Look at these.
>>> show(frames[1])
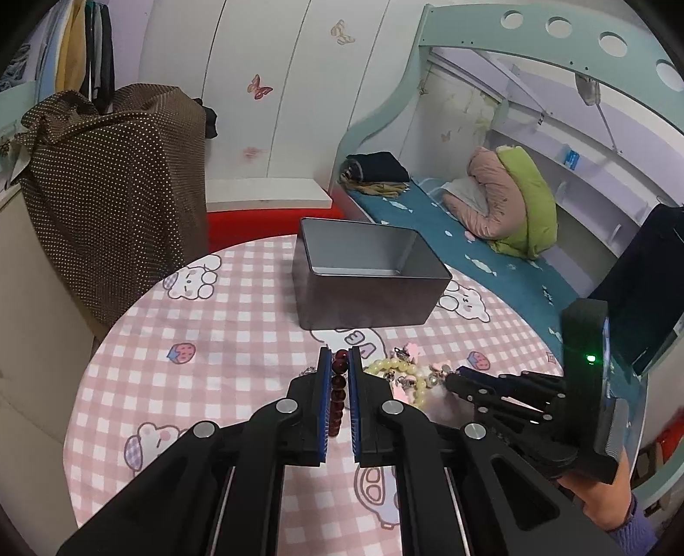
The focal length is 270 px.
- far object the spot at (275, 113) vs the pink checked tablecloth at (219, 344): the spot at (275, 113)
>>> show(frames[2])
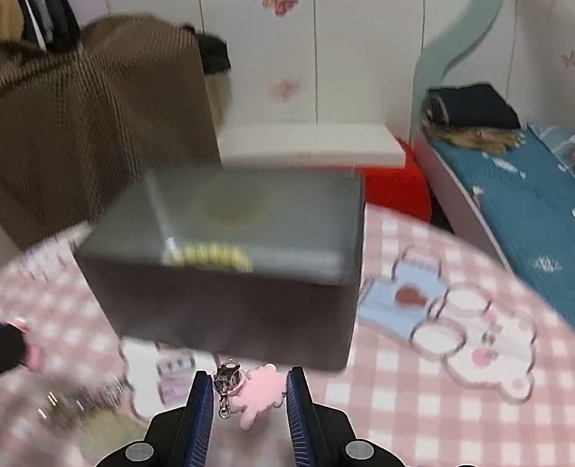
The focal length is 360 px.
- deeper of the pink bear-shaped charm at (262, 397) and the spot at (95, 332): the spot at (95, 332)
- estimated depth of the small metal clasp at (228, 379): 4.9 inches
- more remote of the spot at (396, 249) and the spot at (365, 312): the spot at (396, 249)
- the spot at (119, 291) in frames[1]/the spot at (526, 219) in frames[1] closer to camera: the spot at (119, 291) in frames[1]
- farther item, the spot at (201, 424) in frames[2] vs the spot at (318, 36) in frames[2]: the spot at (318, 36) in frames[2]
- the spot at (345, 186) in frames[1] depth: 54.5 inches
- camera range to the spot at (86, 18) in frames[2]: 40.6 inches
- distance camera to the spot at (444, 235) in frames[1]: 47.4 inches
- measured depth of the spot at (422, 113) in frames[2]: 49.6 inches
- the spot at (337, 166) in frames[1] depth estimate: 57.1 inches
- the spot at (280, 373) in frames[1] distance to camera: 8.1 inches
